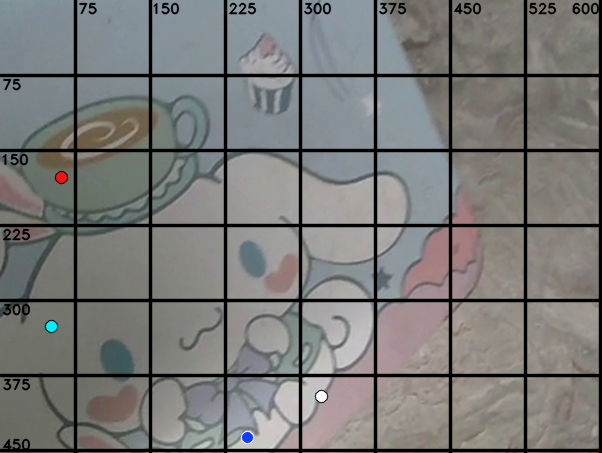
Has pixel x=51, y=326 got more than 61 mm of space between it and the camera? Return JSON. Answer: {"value": true}
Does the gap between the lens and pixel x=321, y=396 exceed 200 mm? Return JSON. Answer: {"value": false}
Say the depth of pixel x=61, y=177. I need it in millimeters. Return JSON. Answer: {"value_mm": 108}
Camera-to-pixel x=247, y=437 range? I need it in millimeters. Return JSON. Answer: {"value_mm": 128}
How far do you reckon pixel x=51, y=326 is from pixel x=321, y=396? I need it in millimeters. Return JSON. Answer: {"value_mm": 61}
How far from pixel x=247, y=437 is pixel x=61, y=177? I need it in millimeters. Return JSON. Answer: {"value_mm": 63}
